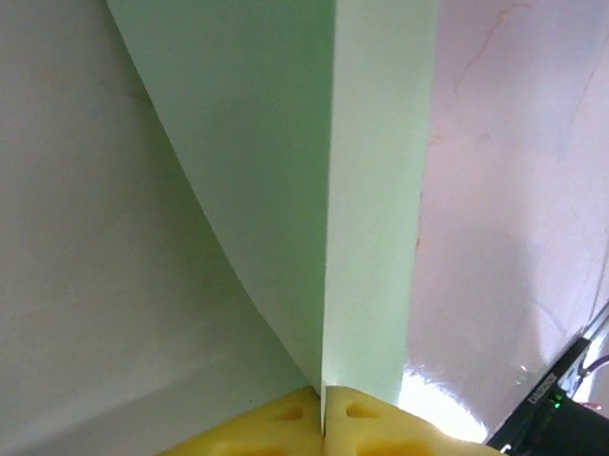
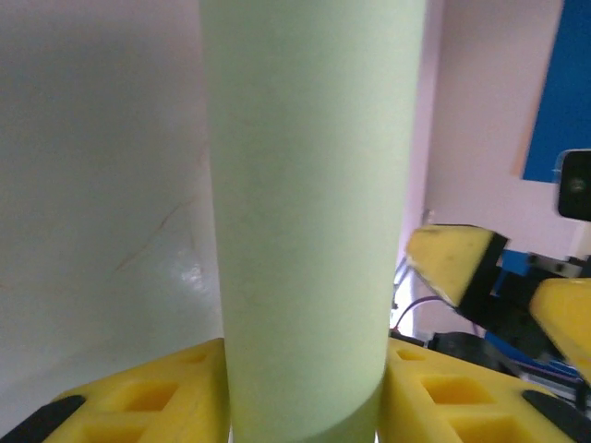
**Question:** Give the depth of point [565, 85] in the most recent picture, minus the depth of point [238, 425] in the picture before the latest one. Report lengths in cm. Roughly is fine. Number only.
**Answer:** 39

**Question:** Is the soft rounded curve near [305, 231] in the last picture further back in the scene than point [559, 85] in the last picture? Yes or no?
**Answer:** No

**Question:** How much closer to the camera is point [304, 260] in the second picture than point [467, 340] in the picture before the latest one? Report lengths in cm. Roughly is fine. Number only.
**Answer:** 18

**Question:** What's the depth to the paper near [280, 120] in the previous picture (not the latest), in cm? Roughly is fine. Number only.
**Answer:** 9

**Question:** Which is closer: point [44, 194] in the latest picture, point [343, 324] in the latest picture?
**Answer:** point [343, 324] in the latest picture

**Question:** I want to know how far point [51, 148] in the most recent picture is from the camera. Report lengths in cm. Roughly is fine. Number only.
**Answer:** 11

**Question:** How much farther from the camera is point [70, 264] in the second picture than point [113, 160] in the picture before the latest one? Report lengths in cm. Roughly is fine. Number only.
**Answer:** 4

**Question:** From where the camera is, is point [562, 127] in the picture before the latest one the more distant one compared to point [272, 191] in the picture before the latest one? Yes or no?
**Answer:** Yes

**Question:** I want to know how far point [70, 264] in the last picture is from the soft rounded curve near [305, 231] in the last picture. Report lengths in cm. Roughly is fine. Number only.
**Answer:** 10

